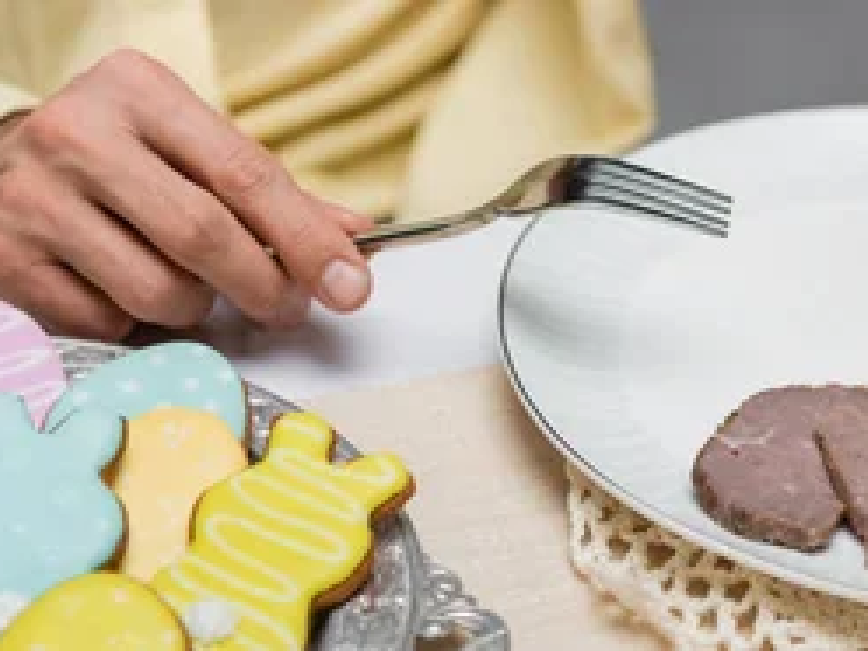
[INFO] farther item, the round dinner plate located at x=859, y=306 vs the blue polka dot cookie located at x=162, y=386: The round dinner plate.
